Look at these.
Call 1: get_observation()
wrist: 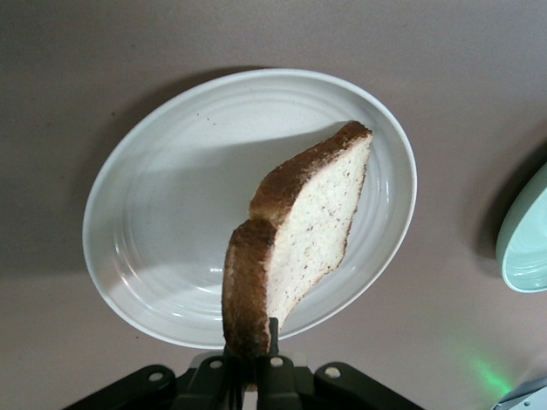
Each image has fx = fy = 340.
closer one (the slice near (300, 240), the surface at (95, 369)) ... the slice near (300, 240)
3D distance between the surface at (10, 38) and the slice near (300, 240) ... 14.7 centimetres
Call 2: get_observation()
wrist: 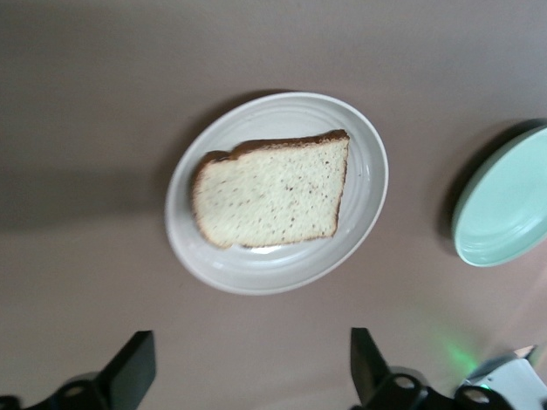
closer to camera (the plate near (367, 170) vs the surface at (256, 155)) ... the surface at (256, 155)
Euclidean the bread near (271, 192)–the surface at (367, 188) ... 9.8 centimetres
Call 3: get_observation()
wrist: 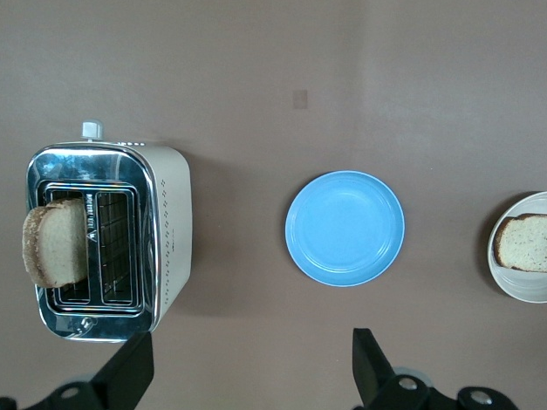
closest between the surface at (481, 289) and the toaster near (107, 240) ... the toaster near (107, 240)
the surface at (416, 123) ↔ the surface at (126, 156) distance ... 44.3 centimetres
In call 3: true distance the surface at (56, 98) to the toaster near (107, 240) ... 29.4 centimetres
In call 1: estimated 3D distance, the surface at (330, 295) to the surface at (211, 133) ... 15.8 centimetres
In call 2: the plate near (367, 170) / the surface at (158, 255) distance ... 20.9 centimetres
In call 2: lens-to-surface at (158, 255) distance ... 31.0 centimetres
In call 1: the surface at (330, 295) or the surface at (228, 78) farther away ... the surface at (330, 295)
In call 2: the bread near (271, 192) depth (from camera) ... 29.5 centimetres
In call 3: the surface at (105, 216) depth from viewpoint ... 40.8 centimetres
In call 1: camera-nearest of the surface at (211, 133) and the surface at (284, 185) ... the surface at (284, 185)
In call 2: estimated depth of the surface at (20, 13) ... 19.7 centimetres
